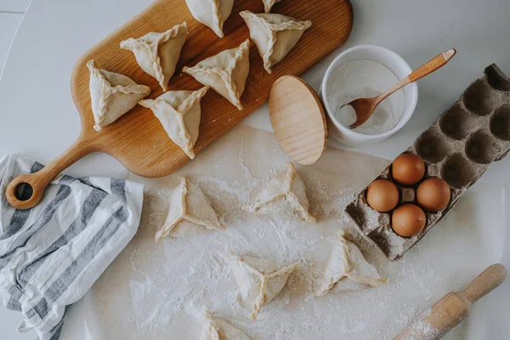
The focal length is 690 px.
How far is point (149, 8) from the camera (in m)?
0.892
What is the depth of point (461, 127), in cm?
88.2
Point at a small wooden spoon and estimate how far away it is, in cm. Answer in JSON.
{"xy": [373, 102], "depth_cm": 84.8}
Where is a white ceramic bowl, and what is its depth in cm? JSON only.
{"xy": [393, 67], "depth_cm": 87.0}
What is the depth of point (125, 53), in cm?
89.3
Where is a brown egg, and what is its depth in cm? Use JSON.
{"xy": [408, 220], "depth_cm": 83.0}
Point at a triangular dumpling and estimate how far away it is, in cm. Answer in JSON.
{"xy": [112, 95], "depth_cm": 85.9}
